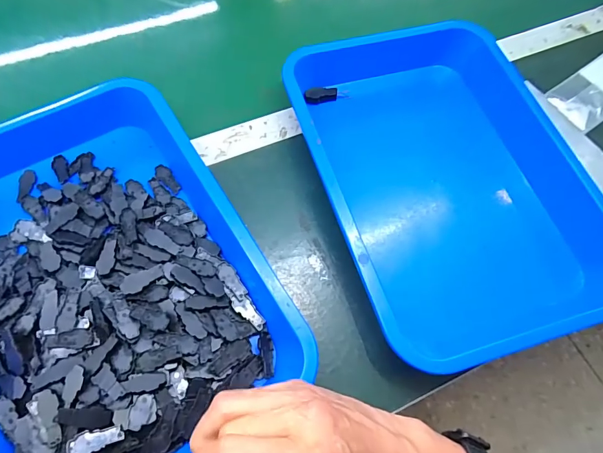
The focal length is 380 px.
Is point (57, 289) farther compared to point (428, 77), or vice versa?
point (428, 77)

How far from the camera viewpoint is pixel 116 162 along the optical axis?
0.396 m

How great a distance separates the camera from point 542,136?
441 mm

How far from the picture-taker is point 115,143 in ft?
1.336

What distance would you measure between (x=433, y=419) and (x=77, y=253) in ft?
3.370

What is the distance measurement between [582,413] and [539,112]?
40.90 inches

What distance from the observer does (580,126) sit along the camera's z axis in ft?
1.616

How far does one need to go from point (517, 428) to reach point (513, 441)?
0.144 feet

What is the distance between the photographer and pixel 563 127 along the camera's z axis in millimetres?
483

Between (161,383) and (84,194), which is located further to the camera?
(84,194)

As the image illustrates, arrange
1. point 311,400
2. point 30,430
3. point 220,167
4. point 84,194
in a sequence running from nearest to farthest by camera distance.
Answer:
point 311,400 → point 30,430 → point 84,194 → point 220,167

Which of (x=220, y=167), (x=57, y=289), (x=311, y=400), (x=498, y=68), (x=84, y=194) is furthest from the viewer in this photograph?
(x=498, y=68)

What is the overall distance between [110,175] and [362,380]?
32.4 centimetres

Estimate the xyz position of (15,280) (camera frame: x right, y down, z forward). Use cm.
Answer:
(-25.9, 4.9, 32.1)

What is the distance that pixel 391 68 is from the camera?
49.7 cm

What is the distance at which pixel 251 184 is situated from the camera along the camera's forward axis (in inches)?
16.36

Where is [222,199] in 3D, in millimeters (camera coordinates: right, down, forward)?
(-76, -25, 354)

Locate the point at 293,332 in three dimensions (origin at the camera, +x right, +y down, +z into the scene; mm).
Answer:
(-8, 89, 319)

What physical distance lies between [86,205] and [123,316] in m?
0.126

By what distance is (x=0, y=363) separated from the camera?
11.67 inches

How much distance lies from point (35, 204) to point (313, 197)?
287 mm

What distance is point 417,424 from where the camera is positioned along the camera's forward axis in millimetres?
273

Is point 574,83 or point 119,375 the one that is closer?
point 119,375
